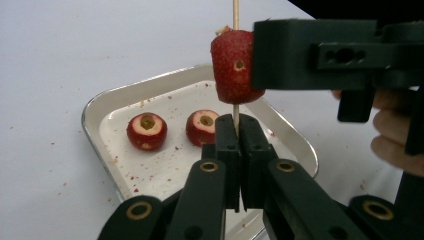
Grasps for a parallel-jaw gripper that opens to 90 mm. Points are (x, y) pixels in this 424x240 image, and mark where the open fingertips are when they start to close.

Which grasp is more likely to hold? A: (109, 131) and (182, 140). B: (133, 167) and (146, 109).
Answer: B

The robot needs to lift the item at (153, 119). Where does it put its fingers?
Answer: [[132, 166], [159, 111]]

